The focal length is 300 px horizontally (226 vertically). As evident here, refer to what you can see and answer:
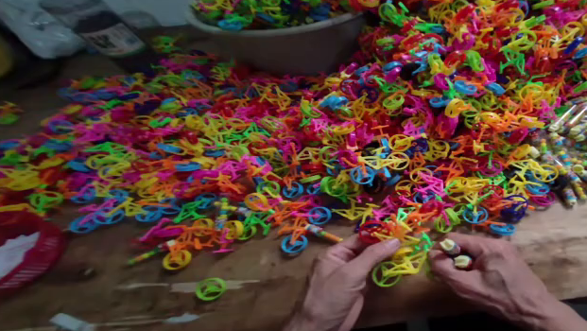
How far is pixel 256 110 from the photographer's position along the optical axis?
55.6 centimetres

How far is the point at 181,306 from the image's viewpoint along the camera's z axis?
40.7 cm

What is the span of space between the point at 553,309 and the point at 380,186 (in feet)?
0.817

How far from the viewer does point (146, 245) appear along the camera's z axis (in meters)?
0.490

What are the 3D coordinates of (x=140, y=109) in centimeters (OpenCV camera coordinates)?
(-24.0, -12.7, 67.2)

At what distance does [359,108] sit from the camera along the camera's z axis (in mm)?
420

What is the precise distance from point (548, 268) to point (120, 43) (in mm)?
875

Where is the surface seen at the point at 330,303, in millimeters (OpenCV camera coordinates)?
(27, 141, 232)

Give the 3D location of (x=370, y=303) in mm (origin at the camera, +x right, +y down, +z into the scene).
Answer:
(78, 199, 311)

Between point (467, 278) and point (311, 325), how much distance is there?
13.0 centimetres

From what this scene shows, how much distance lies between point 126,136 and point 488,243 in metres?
0.567

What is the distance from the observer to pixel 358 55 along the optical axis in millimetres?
563

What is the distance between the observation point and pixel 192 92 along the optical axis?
0.662m

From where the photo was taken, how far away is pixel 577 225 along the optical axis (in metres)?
0.258

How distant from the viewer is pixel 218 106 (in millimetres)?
582

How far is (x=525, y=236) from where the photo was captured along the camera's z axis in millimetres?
281
